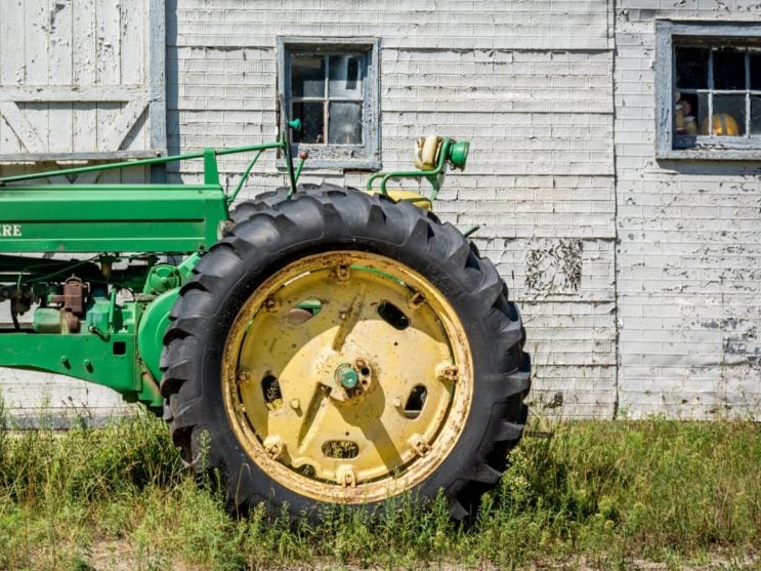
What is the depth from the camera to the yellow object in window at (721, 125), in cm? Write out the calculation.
Edge pixels: (707, 127), (738, 127)
Real span across the line of sight ~ 24.1 cm
Span in pixels = 738 - 707 = 31 px
Focal length ~ 1180 px
Distance = focal length * real span / span in pixels = 1180 * 24.1 / 31 = 917.4 cm
